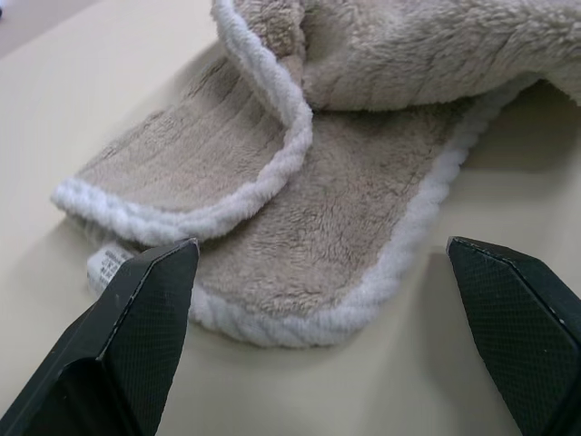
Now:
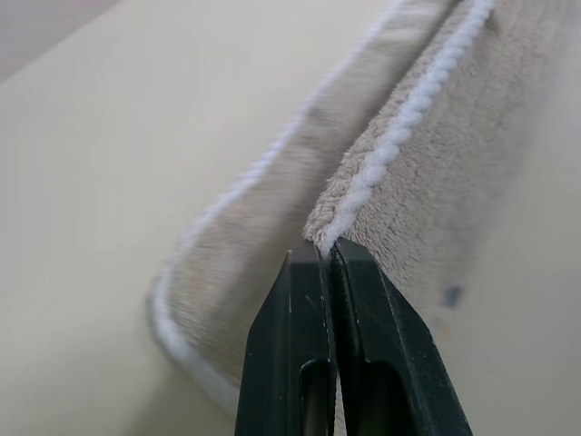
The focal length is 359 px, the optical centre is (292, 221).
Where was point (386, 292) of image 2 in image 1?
on the gripper
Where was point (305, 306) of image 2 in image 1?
on the gripper
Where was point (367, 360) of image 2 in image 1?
on the gripper
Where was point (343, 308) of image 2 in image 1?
on the gripper
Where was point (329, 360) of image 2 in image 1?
on the gripper
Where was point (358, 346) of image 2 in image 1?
on the gripper
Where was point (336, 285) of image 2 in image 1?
on the gripper
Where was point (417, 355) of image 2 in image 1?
on the gripper
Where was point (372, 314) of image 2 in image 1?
on the gripper
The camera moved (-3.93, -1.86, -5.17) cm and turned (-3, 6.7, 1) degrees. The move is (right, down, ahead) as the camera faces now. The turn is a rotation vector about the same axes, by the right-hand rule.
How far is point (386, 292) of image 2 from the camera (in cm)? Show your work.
Match in image 1: it moves with the camera, so can't triangulate
Estimated depth ≈ 6.9 cm
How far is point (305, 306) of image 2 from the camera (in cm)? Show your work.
Match in image 1: it moves with the camera, so can't triangulate
Estimated depth ≈ 6.6 cm
